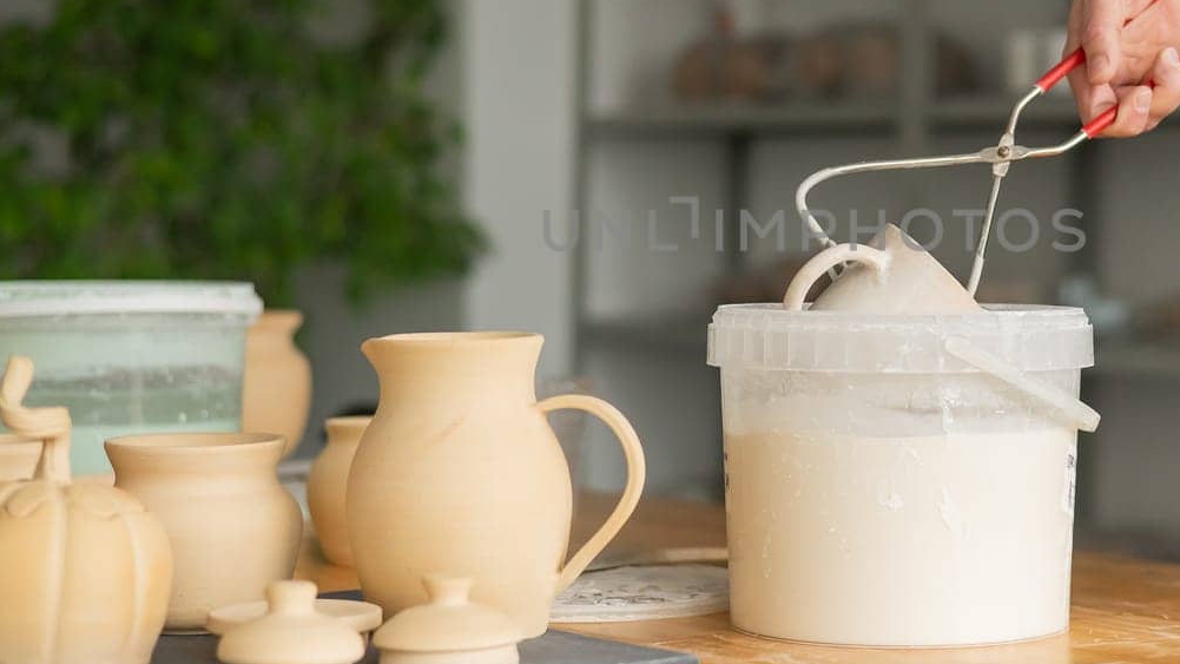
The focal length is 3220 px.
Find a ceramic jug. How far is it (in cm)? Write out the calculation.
Location: (470, 475)
Opposite edges: (433, 336), (523, 635)
Span in pixels = sqrt((523 - 433)**2 + (635 - 336)**2) = 312 px
Real span ~ 15.4 cm
Depth = focal length * real span / span in pixels = 3220 * 15.4 / 312 = 158.9 cm
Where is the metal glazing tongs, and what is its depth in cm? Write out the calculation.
Location: (979, 157)
Opposite edges: (805, 225), (1114, 104)
Span in pixels = sqrt((1114 - 805)**2 + (225 - 104)**2) = 332 px
Real span ~ 19.1 cm
Depth = focal length * real span / span in pixels = 3220 * 19.1 / 332 = 185.2 cm
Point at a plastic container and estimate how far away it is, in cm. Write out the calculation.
Location: (900, 471)
Opposite edges: (725, 466), (1076, 478)
Span in pixels = sqrt((1076 - 725)**2 + (478 - 466)**2) = 351 px
Real span ~ 18.2 cm
Depth = focal length * real span / span in pixels = 3220 * 18.2 / 351 = 167.0 cm
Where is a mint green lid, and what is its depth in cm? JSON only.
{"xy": [93, 301], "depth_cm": 201.5}
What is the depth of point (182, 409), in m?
2.048
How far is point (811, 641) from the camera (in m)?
1.668
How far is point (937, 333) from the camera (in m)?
1.646
